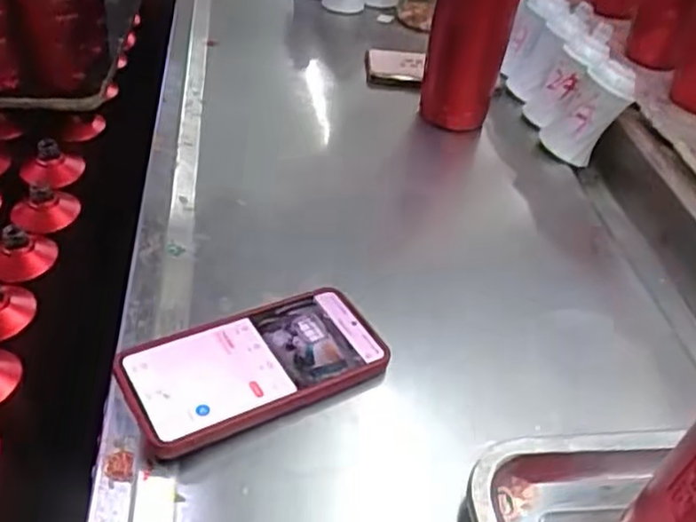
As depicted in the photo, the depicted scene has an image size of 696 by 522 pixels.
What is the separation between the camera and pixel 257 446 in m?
0.428

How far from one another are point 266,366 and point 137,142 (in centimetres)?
68.6

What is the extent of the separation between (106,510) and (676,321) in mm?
529

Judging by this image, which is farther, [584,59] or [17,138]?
[17,138]

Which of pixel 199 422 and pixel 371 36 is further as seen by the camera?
pixel 371 36

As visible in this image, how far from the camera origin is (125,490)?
390 mm

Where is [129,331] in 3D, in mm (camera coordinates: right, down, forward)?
(-148, 48, 479)

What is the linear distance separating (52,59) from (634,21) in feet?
2.549

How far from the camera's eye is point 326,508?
393mm

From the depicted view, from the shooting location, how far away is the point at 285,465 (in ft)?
1.359

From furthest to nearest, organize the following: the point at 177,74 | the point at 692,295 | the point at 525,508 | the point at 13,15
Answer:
the point at 13,15
the point at 177,74
the point at 692,295
the point at 525,508

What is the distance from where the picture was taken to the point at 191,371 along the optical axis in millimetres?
445

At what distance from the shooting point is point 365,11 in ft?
3.321

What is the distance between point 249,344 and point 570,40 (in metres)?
0.587

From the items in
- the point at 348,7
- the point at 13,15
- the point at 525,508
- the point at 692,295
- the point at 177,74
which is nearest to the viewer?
the point at 525,508

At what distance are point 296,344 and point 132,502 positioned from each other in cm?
14.3

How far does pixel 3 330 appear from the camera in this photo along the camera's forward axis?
0.725 meters

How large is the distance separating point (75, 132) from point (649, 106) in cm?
77.7

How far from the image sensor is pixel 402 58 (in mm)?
885

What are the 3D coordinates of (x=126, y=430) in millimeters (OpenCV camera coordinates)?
(-133, 101, 423)

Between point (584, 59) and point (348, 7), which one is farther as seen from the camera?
point (348, 7)

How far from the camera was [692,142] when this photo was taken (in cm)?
75.4

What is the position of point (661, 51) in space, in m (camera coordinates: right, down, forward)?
(0.400, -0.267, 0.900)
